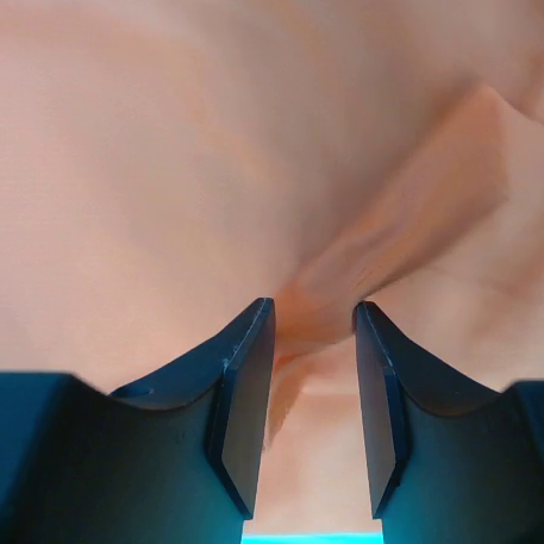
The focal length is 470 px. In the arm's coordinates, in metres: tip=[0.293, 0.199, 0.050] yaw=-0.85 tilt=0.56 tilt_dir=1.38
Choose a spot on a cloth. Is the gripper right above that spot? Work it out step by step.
Cloth: at (457, 150)
Going straight down, the gripper lands at: (343, 273)
Gap right in the picture ≈ 0.036 m
Gap up in the picture ≈ 0.048 m
Picture right, in the arm's axes = (cos(yaw), sin(yaw)) = (cos(-0.85), sin(-0.85)) = (0.660, -0.751)
Picture up, in the arm's axes = (-sin(yaw), cos(yaw)) = (0.751, 0.660)
Move = gap right × picture right + gap up × picture up = 0.036 × (0.660, -0.751) + 0.048 × (0.751, 0.660) = (0.060, 0.005) m
Target = tip + move = (0.293, 0.199) + (0.060, 0.005) = (0.353, 0.204) m
Length of the move = √(0.060² + 0.005²) = 0.060 m
Lined up (within 0.02 m)? 0.060 ≥ 0.02, so no
